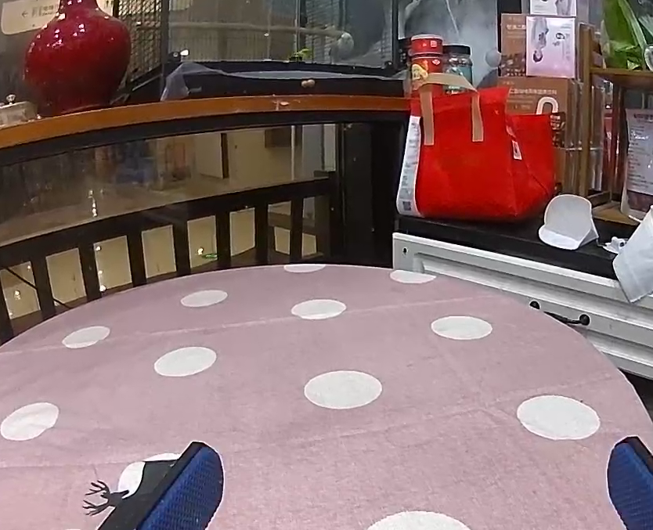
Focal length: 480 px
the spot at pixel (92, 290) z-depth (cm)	117.8
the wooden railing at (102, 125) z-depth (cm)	59.1
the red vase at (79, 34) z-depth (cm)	75.1
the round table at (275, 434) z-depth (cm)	36.5
